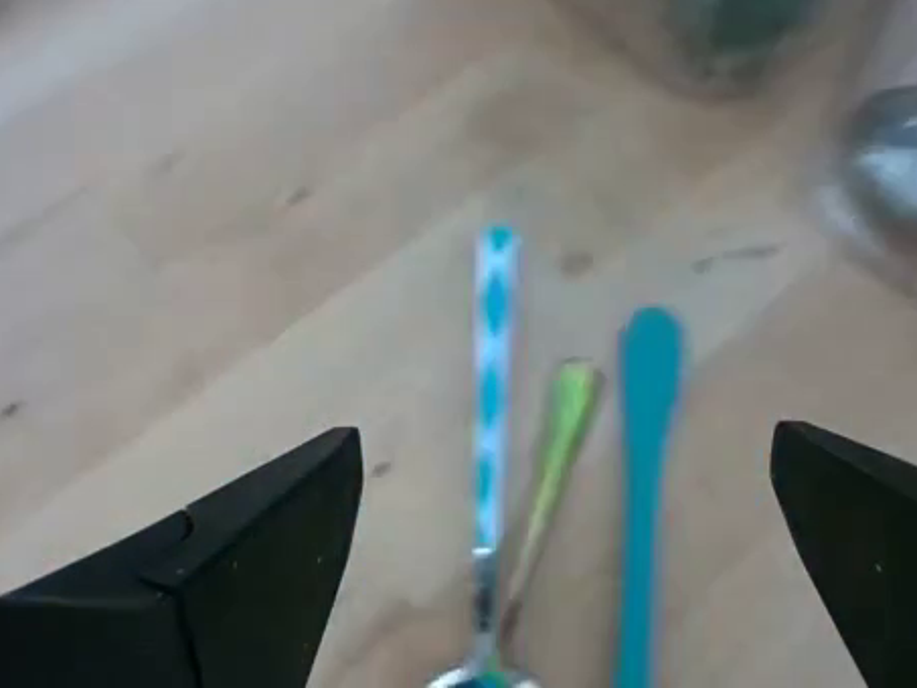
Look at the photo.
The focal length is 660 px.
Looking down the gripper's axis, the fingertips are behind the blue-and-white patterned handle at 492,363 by 0.09 meters.
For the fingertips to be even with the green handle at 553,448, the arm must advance 0.07 meters.
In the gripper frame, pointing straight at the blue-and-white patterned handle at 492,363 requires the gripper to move down.
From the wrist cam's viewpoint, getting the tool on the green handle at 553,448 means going down.
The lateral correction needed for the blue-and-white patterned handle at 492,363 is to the left.
